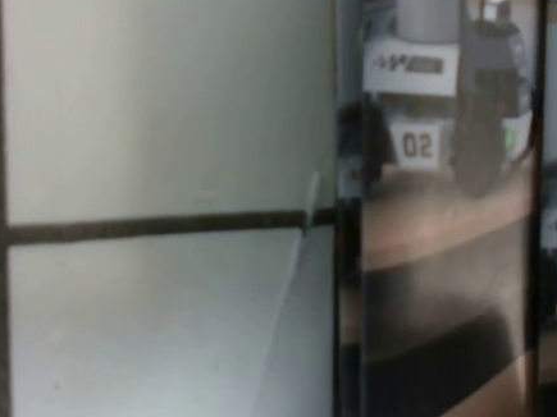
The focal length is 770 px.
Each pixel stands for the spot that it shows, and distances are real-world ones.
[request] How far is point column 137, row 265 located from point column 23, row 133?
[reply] 2.8 cm.
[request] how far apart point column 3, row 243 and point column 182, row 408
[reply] 4.3 cm.
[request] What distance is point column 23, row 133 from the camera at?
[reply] 12.3 cm.
